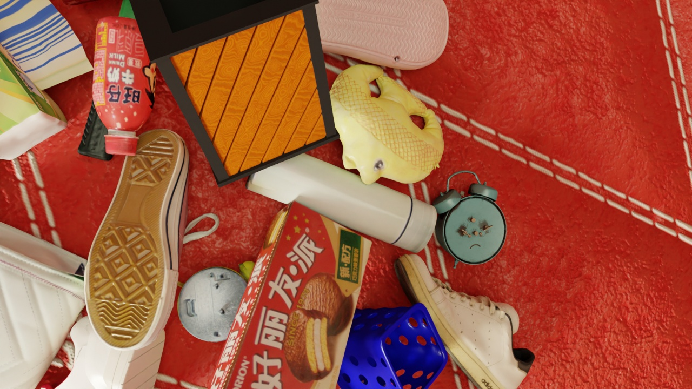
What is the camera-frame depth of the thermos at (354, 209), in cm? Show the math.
Edge pixels: (259, 170), (432, 235)
Actual size across the line of sight ≈ 22.5 cm
Size in pixels = √((432 − 259)² + (235 − 170)²) = 185 px
Focal length ≈ 500 px
Depth = focal length × actual size ÷ size in pixels = 500 × 22.5 ÷ 185 = 60.8 cm
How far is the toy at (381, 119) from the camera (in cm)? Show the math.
Edge pixels: (369, 64), (369, 184)
Actual size across the line of sight ≈ 14.7 cm
Size in pixels = 184 − 64 = 120 px
Depth = focal length × actual size ÷ size in pixels = 500 × 14.7 ÷ 120 = 61.2 cm
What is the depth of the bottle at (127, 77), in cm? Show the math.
Edge pixels: (127, 18), (120, 155)
Actual size across the line of sight ≈ 14.5 cm
Size in pixels = √((127 − 120)² + (155 − 18)²) = 137 px
Depth = focal length × actual size ÷ size in pixels = 500 × 14.5 ÷ 137 = 52.9 cm
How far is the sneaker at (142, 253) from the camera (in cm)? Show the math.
Edge pixels: (152, 129), (121, 350)
Actual size across the line of sight ≈ 24.5 cm
Size in pixels = √((152 − 121)² + (350 − 129)²) = 223 px
Depth = focal length × actual size ÷ size in pixels = 500 × 24.5 ÷ 223 = 54.9 cm
